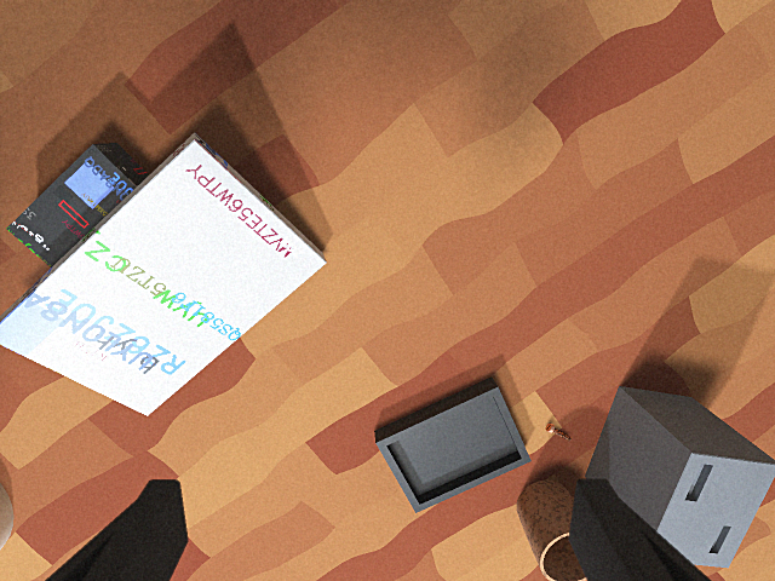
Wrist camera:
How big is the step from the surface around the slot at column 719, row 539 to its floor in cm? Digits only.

0.4

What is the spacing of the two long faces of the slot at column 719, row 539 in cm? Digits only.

0.6

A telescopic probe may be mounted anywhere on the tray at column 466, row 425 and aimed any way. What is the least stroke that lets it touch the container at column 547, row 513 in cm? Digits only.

2.7

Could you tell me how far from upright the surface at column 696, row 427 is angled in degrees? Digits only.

0

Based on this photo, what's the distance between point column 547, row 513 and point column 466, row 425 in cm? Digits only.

7.2

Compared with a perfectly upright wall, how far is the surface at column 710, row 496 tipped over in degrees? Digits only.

90

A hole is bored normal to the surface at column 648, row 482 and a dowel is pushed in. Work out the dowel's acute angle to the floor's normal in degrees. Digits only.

90

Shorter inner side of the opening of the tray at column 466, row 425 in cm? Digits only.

4.9

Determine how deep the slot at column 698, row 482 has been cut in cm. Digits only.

0.5

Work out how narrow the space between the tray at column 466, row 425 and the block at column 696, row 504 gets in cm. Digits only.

4.8

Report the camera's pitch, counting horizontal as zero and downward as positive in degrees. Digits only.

71

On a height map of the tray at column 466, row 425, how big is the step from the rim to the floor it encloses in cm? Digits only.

0.8

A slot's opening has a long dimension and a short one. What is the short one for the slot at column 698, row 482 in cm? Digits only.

0.7

